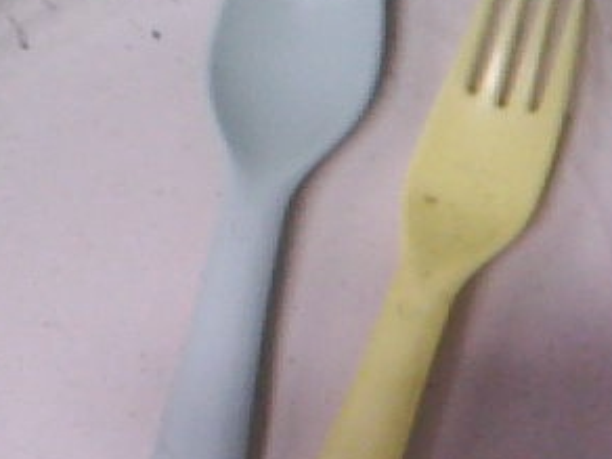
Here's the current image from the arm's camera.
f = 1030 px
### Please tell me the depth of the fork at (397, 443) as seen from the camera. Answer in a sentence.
The fork at (397, 443) appears at a camera distance of 18 cm.

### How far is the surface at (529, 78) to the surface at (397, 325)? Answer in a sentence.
The surface at (529, 78) and the surface at (397, 325) sit about 5 cm from each other.

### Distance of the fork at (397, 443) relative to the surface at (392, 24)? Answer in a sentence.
distance from the surface at (392, 24) to the fork at (397, 443) is roughly 8 cm

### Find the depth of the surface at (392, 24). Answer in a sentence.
The depth at the surface at (392, 24) is 20 cm.

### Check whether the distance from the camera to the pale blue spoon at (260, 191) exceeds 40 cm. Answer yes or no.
no

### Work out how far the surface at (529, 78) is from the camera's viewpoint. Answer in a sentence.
The distance between the lens and the surface at (529, 78) is 19 cm.

